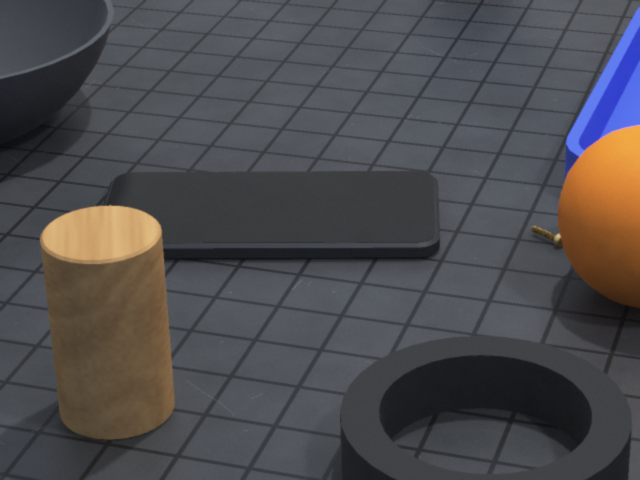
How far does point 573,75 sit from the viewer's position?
963 mm

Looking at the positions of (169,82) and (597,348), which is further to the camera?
(169,82)

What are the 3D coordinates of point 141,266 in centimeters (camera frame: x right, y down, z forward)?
(-6.4, 1.0, 64.0)

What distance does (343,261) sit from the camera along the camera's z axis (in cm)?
78.7

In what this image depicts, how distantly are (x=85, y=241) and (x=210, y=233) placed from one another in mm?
155

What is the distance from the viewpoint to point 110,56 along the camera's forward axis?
1004 mm

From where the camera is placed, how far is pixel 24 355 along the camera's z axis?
2.376 feet

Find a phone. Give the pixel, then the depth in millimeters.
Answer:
(287, 213), 811 millimeters

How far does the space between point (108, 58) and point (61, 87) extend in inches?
5.25

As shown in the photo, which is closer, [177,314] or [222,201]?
[177,314]

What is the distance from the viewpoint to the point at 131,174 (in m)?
0.851

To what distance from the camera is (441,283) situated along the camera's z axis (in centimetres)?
76.7

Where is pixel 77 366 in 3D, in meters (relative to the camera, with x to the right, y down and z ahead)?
(-0.089, 0.047, 0.656)

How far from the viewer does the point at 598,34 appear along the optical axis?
1.014 metres

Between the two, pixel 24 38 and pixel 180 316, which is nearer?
pixel 180 316

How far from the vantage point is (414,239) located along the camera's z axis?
2.578 ft

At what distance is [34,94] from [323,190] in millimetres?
149

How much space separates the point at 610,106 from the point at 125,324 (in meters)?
0.350
